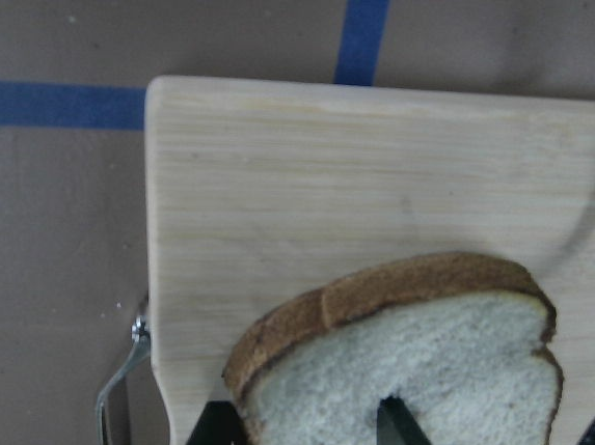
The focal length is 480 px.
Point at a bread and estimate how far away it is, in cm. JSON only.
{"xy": [448, 332], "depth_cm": 12.8}
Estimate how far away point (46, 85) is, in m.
0.105
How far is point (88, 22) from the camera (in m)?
0.100
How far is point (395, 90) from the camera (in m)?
0.115
